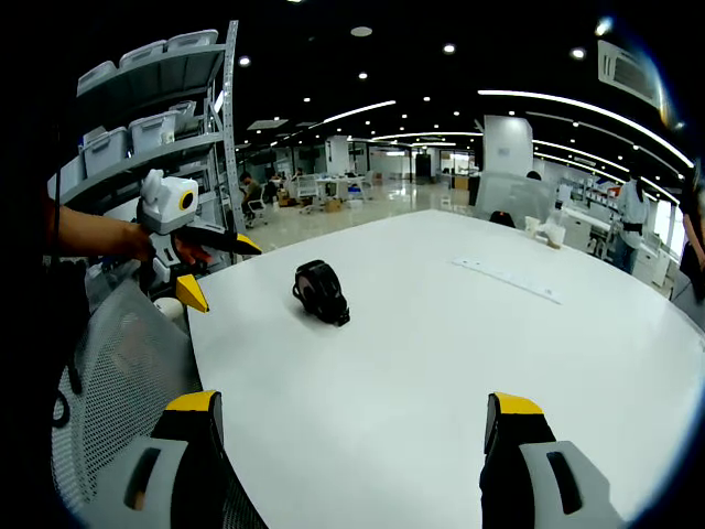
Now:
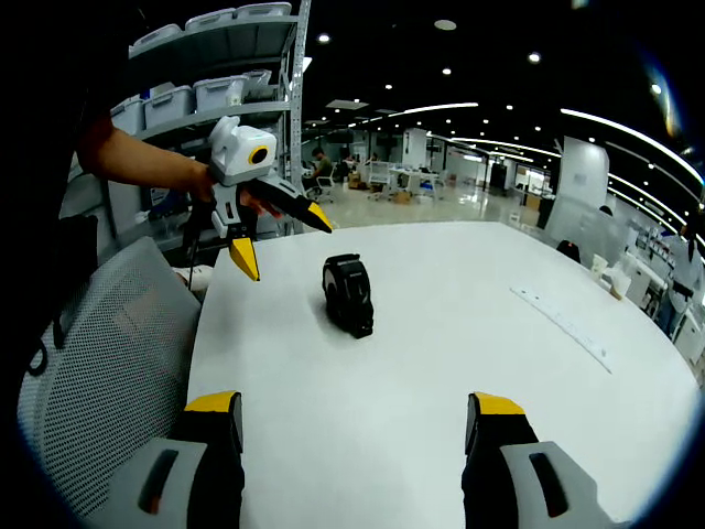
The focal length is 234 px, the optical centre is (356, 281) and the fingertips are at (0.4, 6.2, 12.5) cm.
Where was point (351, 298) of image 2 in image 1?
[328, 294]
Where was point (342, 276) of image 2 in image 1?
[316, 278]
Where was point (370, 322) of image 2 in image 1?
[346, 311]
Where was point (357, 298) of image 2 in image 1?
[332, 293]
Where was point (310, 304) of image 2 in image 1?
[288, 309]
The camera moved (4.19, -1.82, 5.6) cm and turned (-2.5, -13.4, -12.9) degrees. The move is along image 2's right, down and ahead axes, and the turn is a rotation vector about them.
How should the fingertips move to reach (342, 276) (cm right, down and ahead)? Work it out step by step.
Same point in image 1: (316, 278)
Lens distortion: small
With the camera's turn undone = (316, 278) rotated by (2.5, 13.4, 12.9) degrees = (373, 265)
Parallax in x = 373 - 342 = 31 px
Pixels from centre = 373 - 356 = 17 px
Depth = (focal length * move right - pixels from centre * move ahead) / parallax = (234 * 4.19 - 17 * 5.6) / 31 = (980.46 - 95.2) / 31 = 885.26 / 31 = 28.6 cm
Right of the camera = (x - centre x) * depth / focal length = (342 - 356) * 28.6 / 234 = -1.7 cm
Down from the camera = (y - centre y) * depth / focal length = (276 - 281) * 28.6 / 234 = -0.6 cm
Offset = (right, down, depth) - fingertips = (-1.7, -0.6, 28.6) - (0.4, 6.2, 12.5) = (-2.1, -6.8, 16.1) cm
If I closed now, would that point be between the fingertips? no
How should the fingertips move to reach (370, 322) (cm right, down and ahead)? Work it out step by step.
Same point in image 1: (346, 311)
Lens distortion: small
With the camera's turn undone = (346, 311) rotated by (2.5, 13.4, 12.9) degrees = (395, 304)
Parallax in x = 395 - 370 = 25 px
Pixels from centre = 395 - 356 = 39 px
Depth = (focal length * move right - pixels from centre * move ahead) / parallax = (234 * 4.19 - 39 * 5.6) / 25 = (980.46 - 218.4) / 25 = 762.06 / 25 = 30.5 cm
Right of the camera ≈ 1.8 cm
Down from the camera ≈ 5.5 cm
Offset = (right, down, depth) - fingertips = (1.8, 5.5, 30.5) - (0.4, 6.2, 12.5) = (1.4, -0.7, 18.0) cm
If I closed now, would that point be between the fingertips? no
